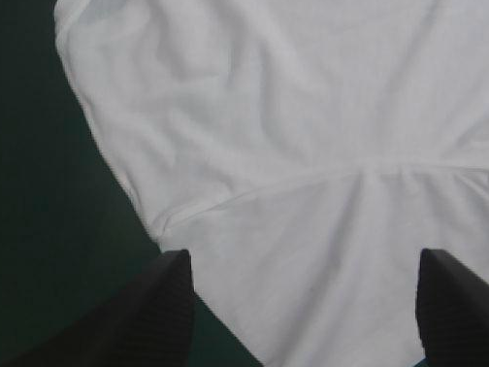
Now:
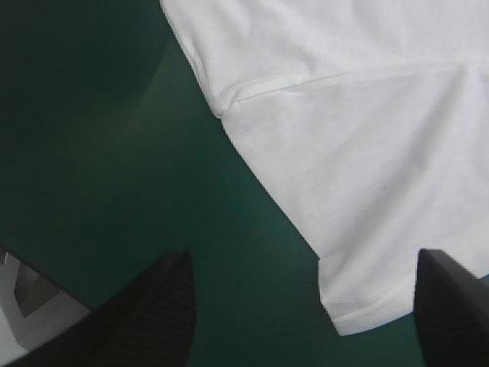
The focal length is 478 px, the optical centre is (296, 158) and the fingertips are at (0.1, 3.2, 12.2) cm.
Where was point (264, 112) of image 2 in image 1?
[195, 233]
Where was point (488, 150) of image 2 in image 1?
[398, 242]
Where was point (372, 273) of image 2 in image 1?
out of view
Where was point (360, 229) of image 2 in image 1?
[294, 333]
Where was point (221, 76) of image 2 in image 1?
[154, 205]
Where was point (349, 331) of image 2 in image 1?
out of view
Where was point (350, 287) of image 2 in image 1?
out of view
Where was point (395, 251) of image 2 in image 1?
[326, 354]
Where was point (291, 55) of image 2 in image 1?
[213, 178]
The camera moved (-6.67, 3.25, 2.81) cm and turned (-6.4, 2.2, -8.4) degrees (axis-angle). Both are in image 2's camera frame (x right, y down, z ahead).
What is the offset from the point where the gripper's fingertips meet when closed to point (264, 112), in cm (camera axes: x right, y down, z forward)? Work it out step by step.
Same point in image 1: (195, 233)
Lens distortion: small
With the camera's turn undone = (195, 233) rotated by (6.4, -2.2, 8.4) degrees = (171, 163)
Shift in x = 171 - 264 = -93 px
Pixels from centre = 171 - 296 = -125 px
Depth = (focal length · move right - pixels from centre · move ahead) / shift = (478 · (-6.67) - (-125) · 2.81) / (-93) = (-3188.26 - (-351.25)) / (-93) = -2837.01 / (-93) = 30.5 cm
Right of the camera = (x - centre x) · depth / focal length = (264 - 296) · 30.5 / 478 = -2.0 cm
Down from the camera = (y - centre y) · depth / focal length = (112 - 158) · 30.5 / 478 = -2.9 cm
Offset = (right, down, depth) - fingertips = (-2.0, -2.9, 30.5) - (0.1, 3.2, 12.2) = (-2.1, -6.1, 18.3) cm
Between the fingers? no
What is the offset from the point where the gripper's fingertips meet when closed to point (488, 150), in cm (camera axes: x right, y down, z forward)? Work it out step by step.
Same point in image 1: (398, 242)
Lens distortion: small
With the camera's turn undone = (398, 242) rotated by (6.4, -2.2, 8.4) degrees = (368, 200)
Shift in x = 368 - 488 = -120 px
Pixels from centre = 368 - 296 = 72 px
Depth = (focal length · move right - pixels from centre · move ahead) / shift = (478 · (-6.67) - 72 · 2.81) / (-120) = (-3188.26 - 202.32) / (-120) = -3390.58 / (-120) = 28.3 cm
Right of the camera = (x - centre x) · depth / focal length = (488 - 296) · 28.3 / 478 = 11.4 cm
Down from the camera = (y - centre y) · depth / focal length = (150 - 158) · 28.3 / 478 = -0.5 cm
Offset = (right, down, depth) - fingertips = (11.4, -0.5, 28.3) - (0.1, 3.2, 12.2) = (11.3, -3.7, 16.1) cm
Between the fingers? no
